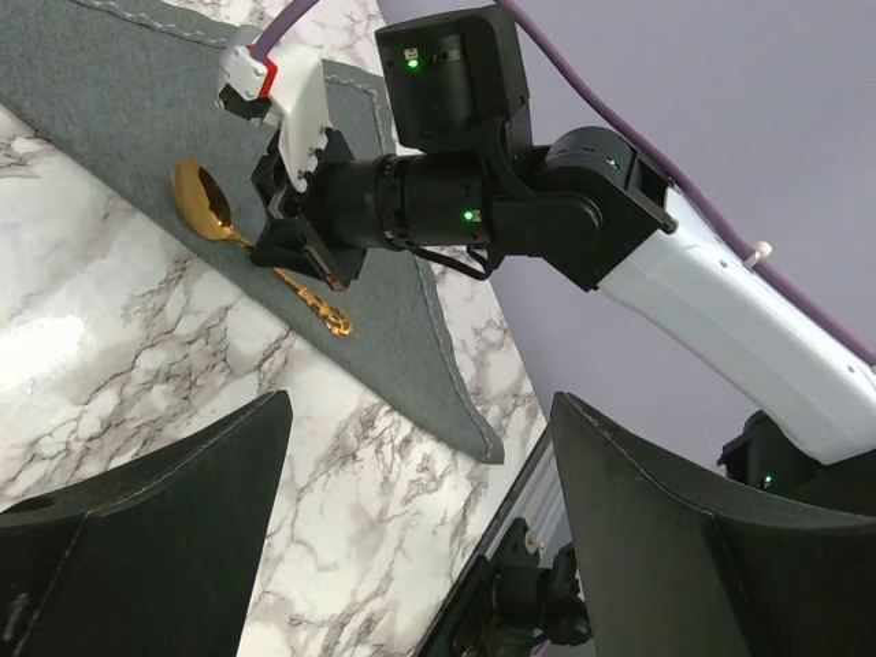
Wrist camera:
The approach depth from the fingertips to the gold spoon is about 23.1 centimeters.
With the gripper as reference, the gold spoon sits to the left.
